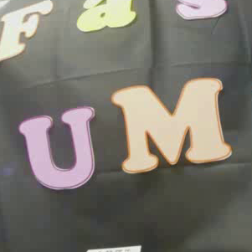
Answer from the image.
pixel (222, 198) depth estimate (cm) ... 81.5
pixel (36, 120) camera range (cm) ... 101.4
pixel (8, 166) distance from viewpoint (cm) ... 99.7
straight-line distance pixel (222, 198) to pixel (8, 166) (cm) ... 80.4
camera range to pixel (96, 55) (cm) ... 98.6
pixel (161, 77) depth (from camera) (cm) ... 91.4
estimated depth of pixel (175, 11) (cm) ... 94.6
